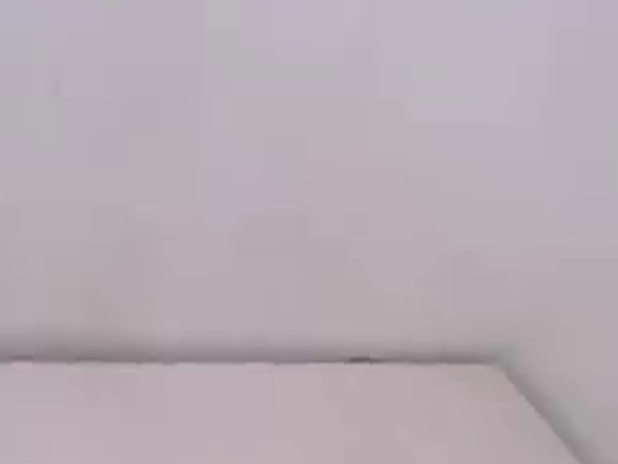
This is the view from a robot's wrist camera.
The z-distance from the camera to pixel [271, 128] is 63 centimeters.
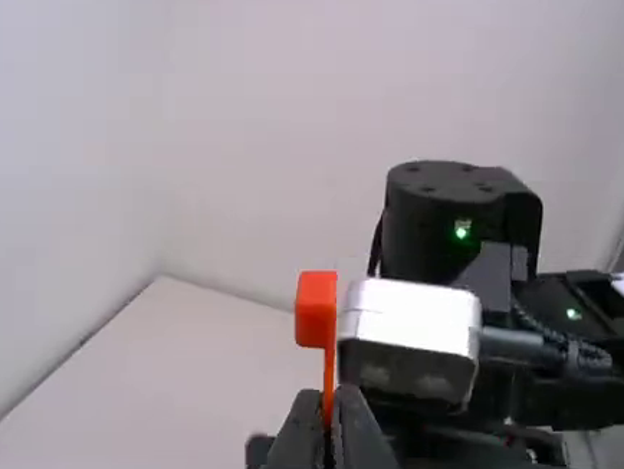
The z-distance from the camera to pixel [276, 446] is 7 centimeters.
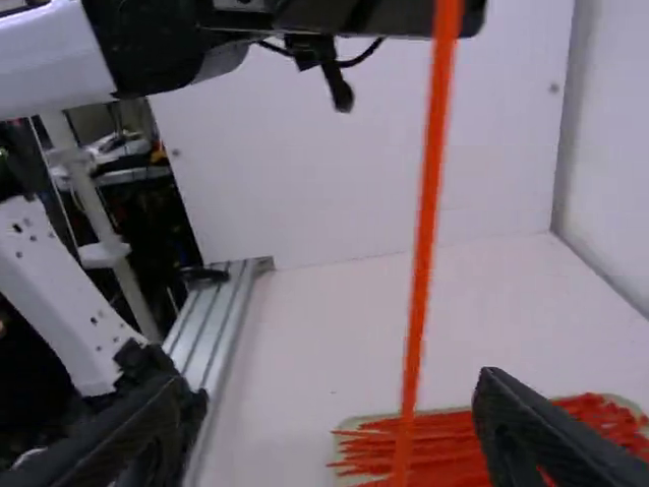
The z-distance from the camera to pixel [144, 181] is 172 centimeters.
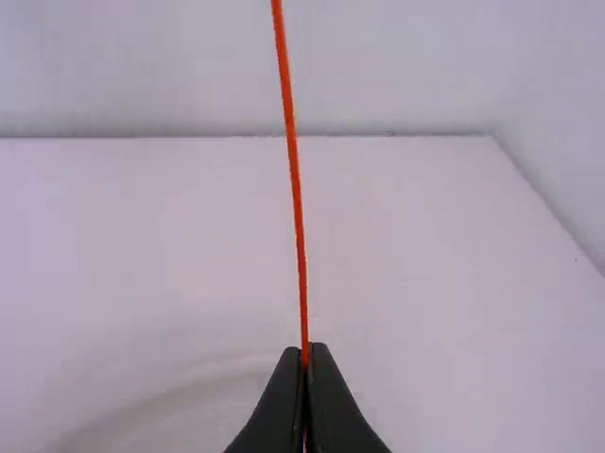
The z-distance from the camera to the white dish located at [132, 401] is 25 centimeters.
